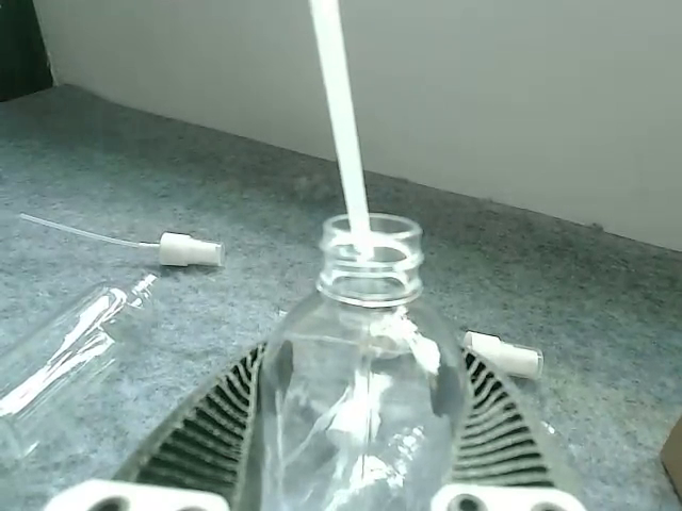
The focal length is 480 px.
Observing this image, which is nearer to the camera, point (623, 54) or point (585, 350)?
point (585, 350)

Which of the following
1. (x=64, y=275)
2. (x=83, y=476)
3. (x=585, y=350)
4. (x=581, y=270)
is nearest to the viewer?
(x=83, y=476)

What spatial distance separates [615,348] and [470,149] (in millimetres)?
215

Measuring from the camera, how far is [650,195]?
0.387m

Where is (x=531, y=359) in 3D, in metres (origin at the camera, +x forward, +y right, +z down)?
(0.264, 0.098, 0.057)

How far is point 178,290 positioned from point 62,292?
7.2 centimetres

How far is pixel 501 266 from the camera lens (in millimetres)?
360

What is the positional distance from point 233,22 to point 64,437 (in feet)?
1.321

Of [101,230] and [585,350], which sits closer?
[585,350]

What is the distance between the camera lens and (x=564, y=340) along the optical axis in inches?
11.80

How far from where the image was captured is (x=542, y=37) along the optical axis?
36.7cm

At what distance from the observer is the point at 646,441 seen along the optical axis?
0.241 meters

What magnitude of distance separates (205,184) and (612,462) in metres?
0.373

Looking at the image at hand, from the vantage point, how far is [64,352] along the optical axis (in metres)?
0.267

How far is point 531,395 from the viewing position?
26.1 centimetres

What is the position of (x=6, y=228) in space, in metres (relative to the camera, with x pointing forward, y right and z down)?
(0.367, -0.264, -0.021)

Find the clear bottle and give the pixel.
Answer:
(369, 351)

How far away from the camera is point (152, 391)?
249 millimetres
